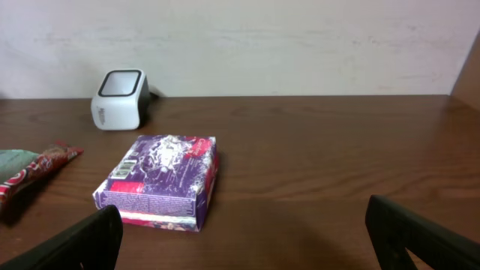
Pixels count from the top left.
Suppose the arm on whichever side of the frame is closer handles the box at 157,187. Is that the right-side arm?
no
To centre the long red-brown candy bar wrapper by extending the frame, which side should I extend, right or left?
left
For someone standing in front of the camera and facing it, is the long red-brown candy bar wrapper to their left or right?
right
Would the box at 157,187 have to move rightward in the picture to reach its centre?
yes
